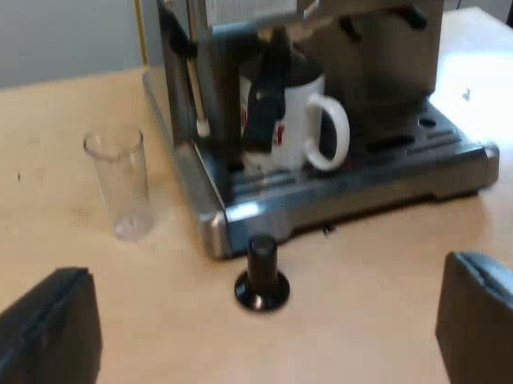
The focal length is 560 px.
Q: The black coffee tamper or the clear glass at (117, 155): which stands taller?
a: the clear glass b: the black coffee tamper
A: a
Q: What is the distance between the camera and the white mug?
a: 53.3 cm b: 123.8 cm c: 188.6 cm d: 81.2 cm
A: a
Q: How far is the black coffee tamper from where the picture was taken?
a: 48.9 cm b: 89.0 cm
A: a
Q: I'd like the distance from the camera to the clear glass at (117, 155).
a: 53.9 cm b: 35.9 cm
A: a
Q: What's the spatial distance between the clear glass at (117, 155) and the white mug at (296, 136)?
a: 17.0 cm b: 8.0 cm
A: a
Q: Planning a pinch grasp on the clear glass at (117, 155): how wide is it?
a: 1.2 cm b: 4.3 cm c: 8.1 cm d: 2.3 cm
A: b
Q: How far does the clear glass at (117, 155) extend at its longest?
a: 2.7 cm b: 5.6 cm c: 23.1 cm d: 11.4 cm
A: d
